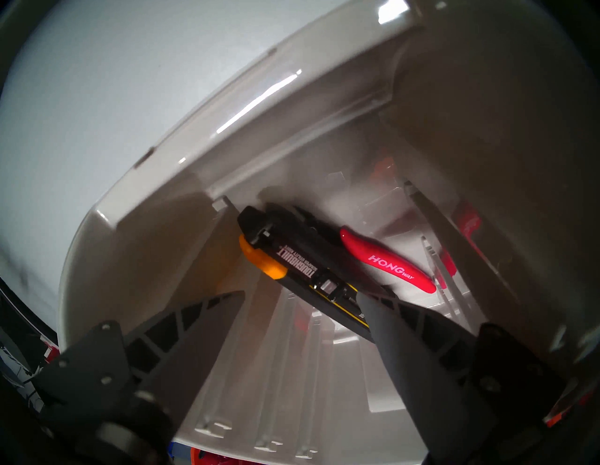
- How far back from the lens is the box floor at column 324, row 201 (centimeters)?
- 14 centimeters
- How far back from the lens is the spot at pixel column 339, row 294 (centimeters)?
- 15 centimeters
- How far back from the lens is the spot at pixel column 206, row 89 (centimeters)?
- 11 centimeters
- How far back from the lens is the spot at pixel column 109, row 173 (centimeters)?
- 14 centimeters
- How far back from the lens is the spot at pixel column 217, row 20 (centimeters)?
- 9 centimeters
- How far back from the lens is the spot at pixel column 370, row 93 (centimeters)?
- 10 centimeters
- How far apart are the spot at pixel column 339, row 294 and the box floor at column 324, row 201 in real space, point to point (centimeters)?
- 6 centimeters
- Please verify whether the lens is less than 8 centimeters from the spot at pixel column 396, row 248. (yes/no)
- no
